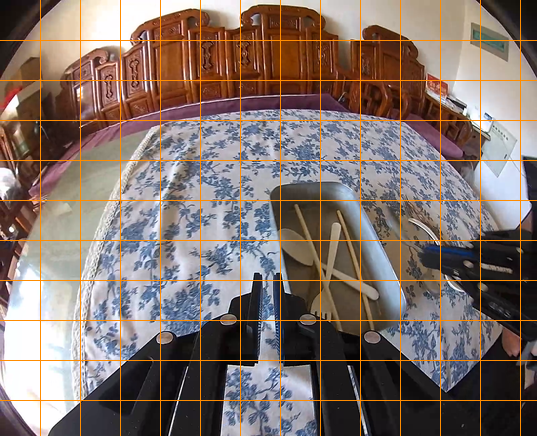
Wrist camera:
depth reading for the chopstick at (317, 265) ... 25.4 cm
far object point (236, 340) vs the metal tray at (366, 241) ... The metal tray at (366, 241)
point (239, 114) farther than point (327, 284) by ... 33.9 cm
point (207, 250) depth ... 27.7 cm
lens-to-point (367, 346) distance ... 6.0 cm
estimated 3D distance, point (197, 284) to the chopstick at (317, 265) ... 15.6 cm
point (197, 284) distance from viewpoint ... 24.5 cm
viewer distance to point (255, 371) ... 18.2 cm
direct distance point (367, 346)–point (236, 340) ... 5.0 cm
